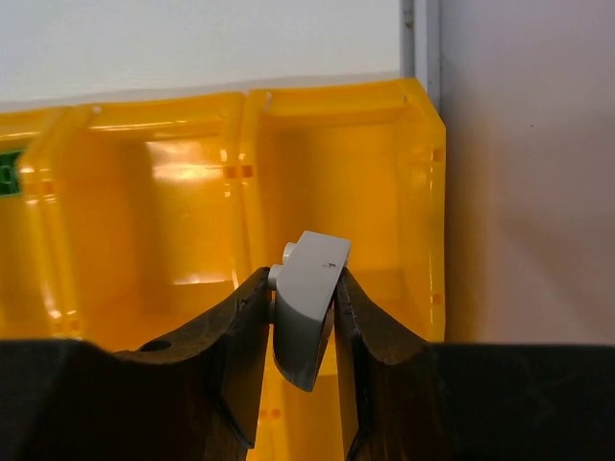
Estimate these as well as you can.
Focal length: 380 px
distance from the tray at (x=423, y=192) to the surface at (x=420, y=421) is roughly 21.6cm
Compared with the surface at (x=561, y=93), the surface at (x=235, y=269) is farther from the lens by 7.3cm.
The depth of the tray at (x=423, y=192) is 23.7cm.
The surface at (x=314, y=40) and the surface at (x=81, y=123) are 17.7cm apart.
